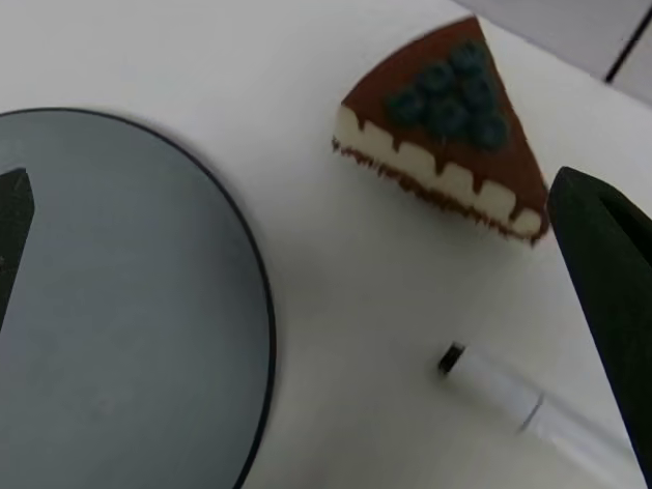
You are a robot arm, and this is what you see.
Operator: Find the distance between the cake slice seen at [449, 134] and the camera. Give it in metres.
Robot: 0.257 metres.
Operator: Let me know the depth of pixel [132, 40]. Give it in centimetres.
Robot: 34.9 centimetres.
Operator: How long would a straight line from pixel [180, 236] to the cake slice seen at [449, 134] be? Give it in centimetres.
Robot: 12.2 centimetres.
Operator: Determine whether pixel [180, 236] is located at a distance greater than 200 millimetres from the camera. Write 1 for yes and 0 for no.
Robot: 1
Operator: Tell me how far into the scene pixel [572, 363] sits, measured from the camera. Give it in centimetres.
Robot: 29.4 centimetres.
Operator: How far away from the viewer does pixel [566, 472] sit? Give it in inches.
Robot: 11.0 inches.
